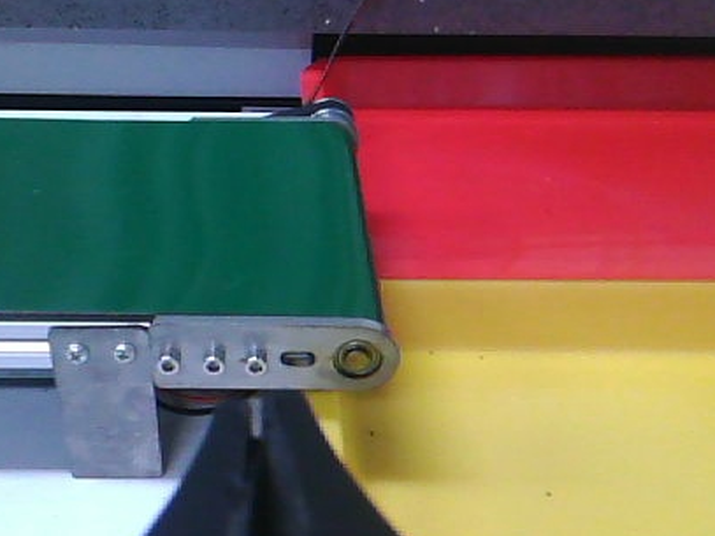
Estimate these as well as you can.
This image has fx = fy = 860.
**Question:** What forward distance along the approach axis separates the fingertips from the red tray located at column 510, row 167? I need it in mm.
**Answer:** 397 mm

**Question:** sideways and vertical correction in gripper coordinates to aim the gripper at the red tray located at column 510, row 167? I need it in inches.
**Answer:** 5.8 in right and 3.0 in down

